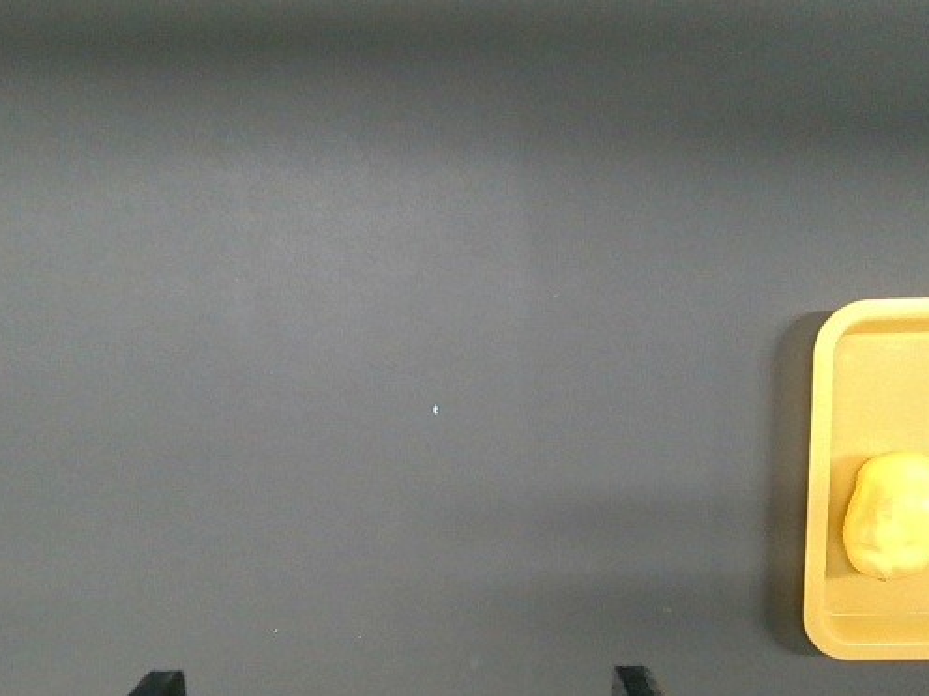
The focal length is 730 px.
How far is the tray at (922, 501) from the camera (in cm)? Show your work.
Real span ≈ 26.1 cm
Endpoints: (922, 300), (922, 657)
Span in pixels = 657 − 300 = 357 px
Depth = focal length × real span / span in pixels = 730 × 26.1 / 357 = 53.4 cm
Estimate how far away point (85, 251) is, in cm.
54.0
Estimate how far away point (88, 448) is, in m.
0.561
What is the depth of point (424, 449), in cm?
54.9
